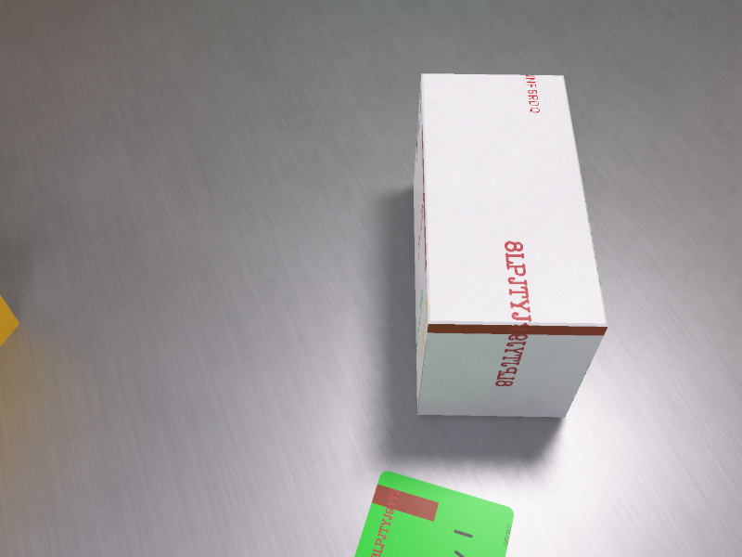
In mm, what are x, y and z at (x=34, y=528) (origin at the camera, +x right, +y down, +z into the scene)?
(-129, 96, 306)

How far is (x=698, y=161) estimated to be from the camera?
1.362ft

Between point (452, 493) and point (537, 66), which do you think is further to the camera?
point (537, 66)

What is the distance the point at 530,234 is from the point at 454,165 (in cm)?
4.3

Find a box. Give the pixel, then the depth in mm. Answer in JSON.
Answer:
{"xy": [501, 249], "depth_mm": 290}

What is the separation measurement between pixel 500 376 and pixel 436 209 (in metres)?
0.068

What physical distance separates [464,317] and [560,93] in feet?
0.398

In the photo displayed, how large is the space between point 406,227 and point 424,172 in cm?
7.9

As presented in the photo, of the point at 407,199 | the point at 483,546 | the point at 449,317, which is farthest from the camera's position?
the point at 407,199

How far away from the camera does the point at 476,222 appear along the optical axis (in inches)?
11.71

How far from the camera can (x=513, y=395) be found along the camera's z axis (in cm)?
31.6

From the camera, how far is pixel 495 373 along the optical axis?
30.2 centimetres

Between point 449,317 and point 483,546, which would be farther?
point 483,546

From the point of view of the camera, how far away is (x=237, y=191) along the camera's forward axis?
403 millimetres

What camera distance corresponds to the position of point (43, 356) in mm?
349

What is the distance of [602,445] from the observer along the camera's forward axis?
1.070 feet

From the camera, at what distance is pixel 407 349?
13.83 inches

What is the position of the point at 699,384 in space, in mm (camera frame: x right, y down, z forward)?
(140, 45, 342)
